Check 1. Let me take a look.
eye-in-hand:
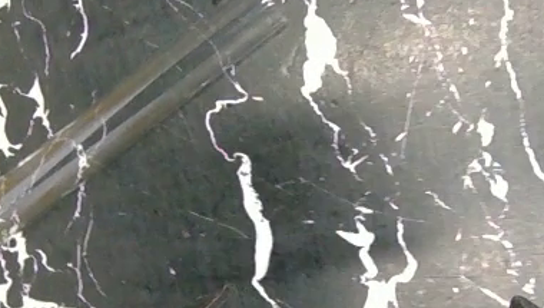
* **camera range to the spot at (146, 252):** 9.5 inches.
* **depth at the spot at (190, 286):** 9.5 inches.
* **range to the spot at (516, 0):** 8.7 inches.
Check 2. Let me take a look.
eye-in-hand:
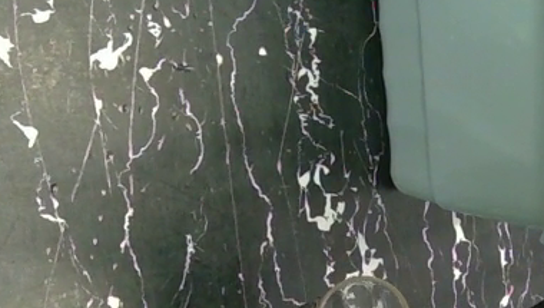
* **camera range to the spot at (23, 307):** 10.6 inches.
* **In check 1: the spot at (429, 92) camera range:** 8.9 inches.
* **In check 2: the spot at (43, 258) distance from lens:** 10.8 inches.
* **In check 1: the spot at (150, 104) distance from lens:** 9.3 inches.
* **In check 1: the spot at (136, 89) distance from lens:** 9.3 inches.
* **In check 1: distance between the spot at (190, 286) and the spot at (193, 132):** 2.3 inches.
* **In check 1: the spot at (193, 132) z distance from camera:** 9.3 inches.
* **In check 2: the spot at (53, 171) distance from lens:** 10.9 inches.
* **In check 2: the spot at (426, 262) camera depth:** 16.8 inches.
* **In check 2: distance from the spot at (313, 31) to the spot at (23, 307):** 8.0 inches.
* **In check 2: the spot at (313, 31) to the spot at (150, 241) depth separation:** 2.2 inches.
